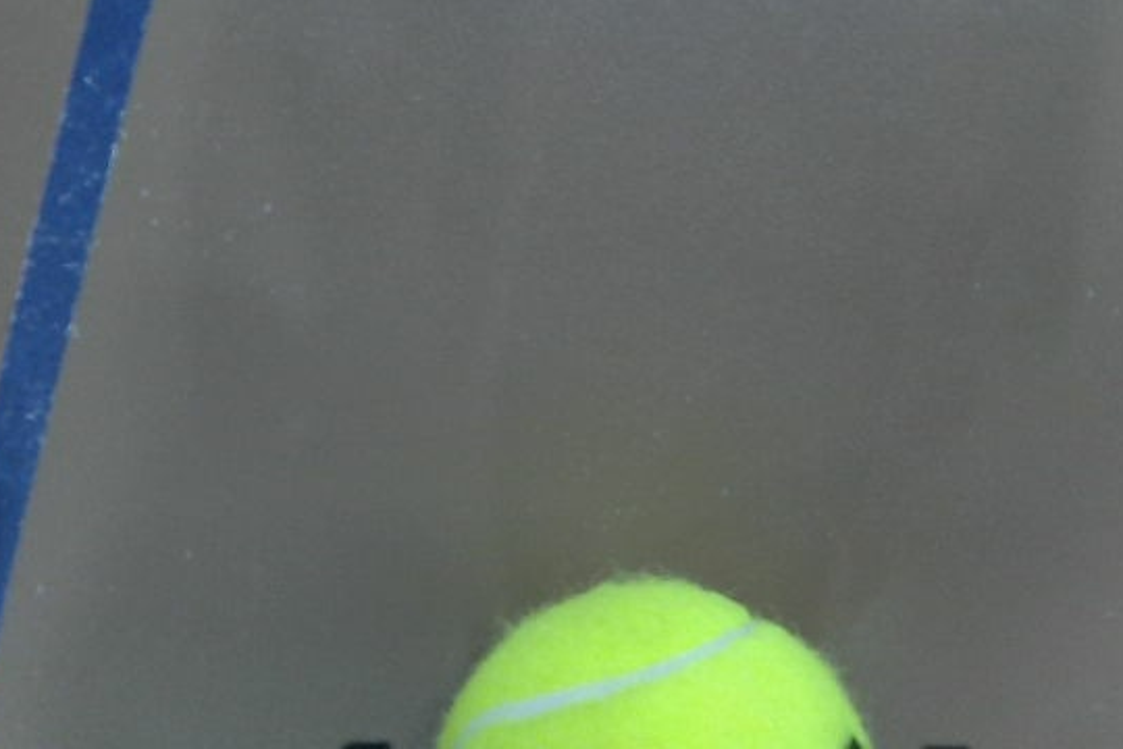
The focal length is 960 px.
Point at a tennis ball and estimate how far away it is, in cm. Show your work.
Position in the image: (645, 660)
Endpoints: (481, 662), (826, 662)
Apparent size = 826 - 481 = 345 px
Physical size: about 5.3 cm
Distance = focal length * physical size / apparent size = 960 * 5.3 / 345 = 14.7 cm
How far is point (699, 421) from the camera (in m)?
0.17
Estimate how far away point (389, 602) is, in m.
0.18
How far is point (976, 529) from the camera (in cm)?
17.9
